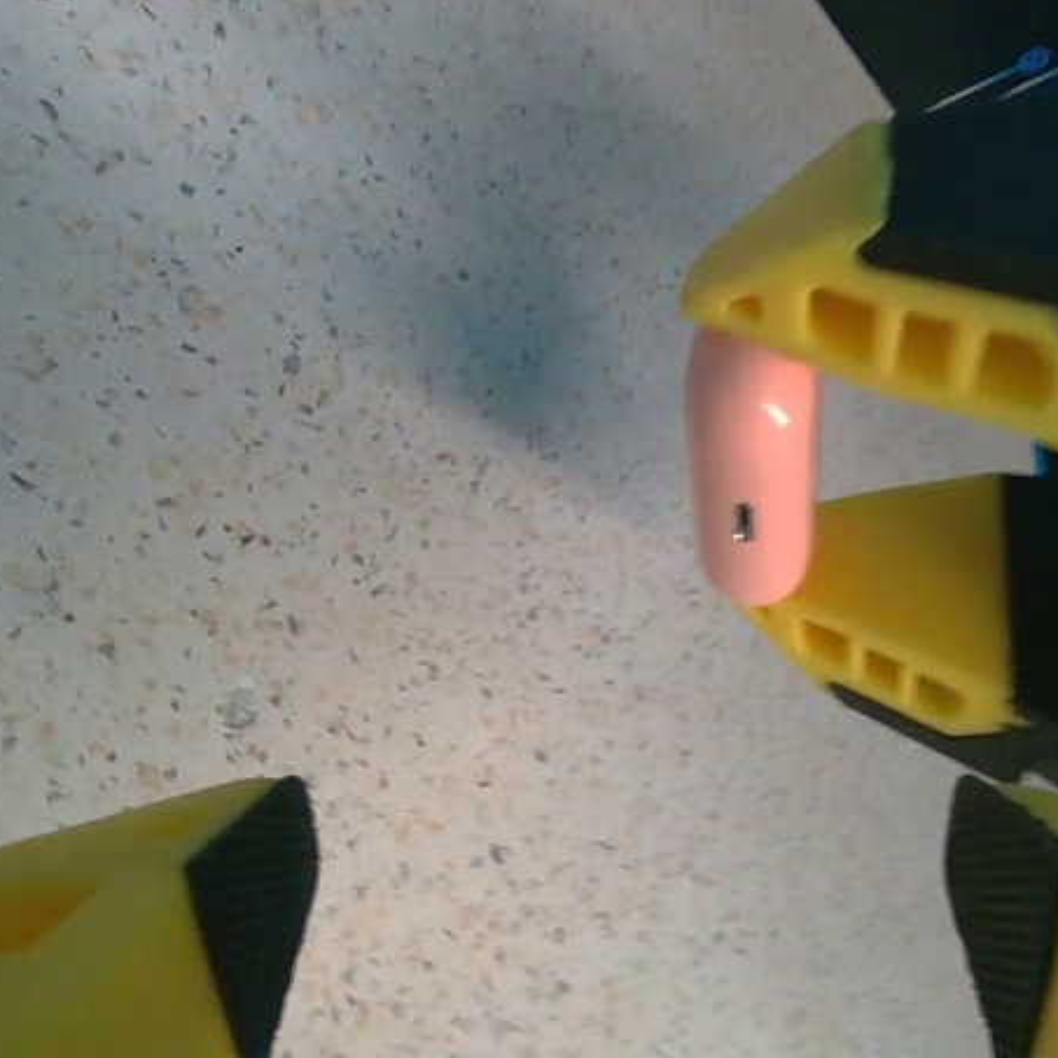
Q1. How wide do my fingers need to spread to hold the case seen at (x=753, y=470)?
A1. To fit around the case seen at (x=753, y=470), the fingers should spread 2.1 cm.

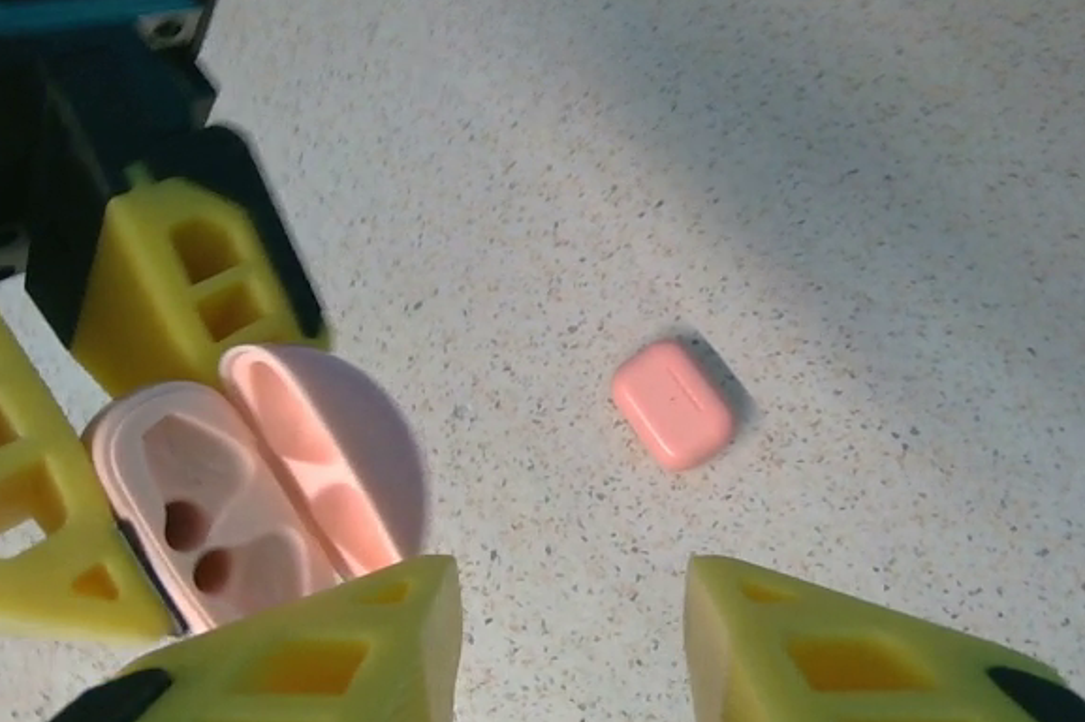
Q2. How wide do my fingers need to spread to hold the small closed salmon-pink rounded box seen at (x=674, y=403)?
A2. To fit around the small closed salmon-pink rounded box seen at (x=674, y=403), the fingers should spread 4.1 cm.

